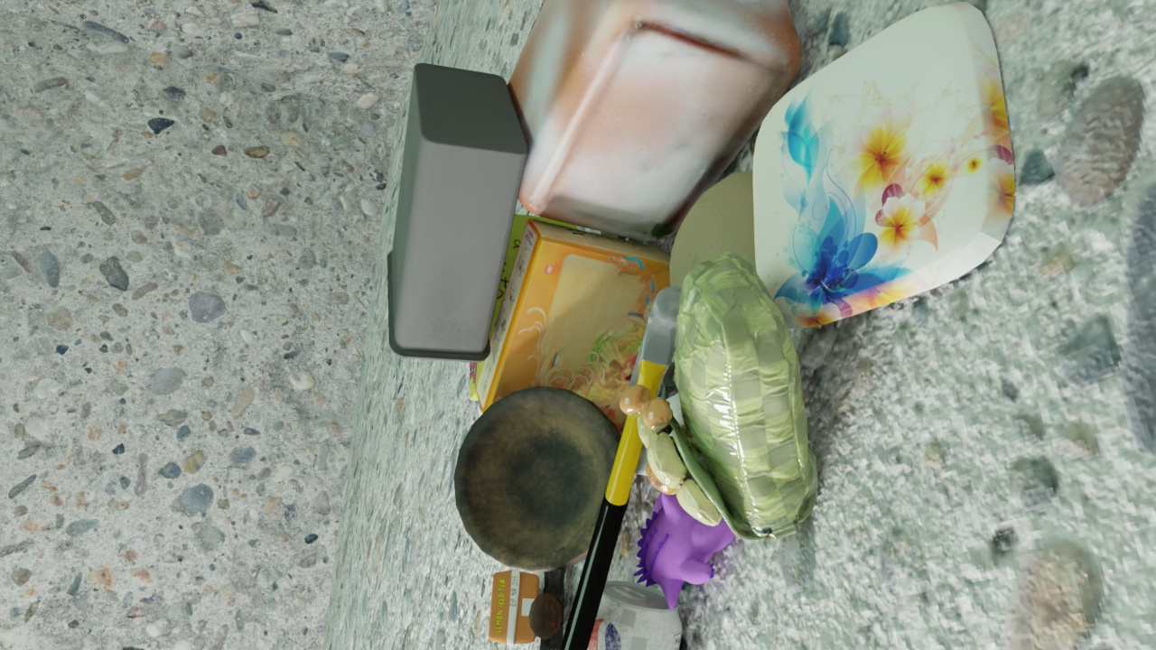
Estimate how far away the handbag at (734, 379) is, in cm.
55.3
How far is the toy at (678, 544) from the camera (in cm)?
64.5
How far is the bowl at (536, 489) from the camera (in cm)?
75.3
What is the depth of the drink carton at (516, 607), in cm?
90.4
